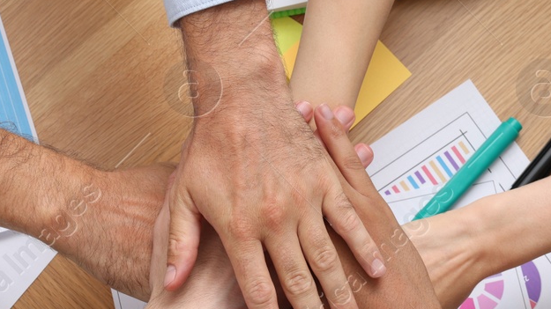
What is the real-world size of the yellow sticky note at its longest? Reply in plain English.
Answer:
Judging from the image, the yellow sticky note is about 106 mm long.
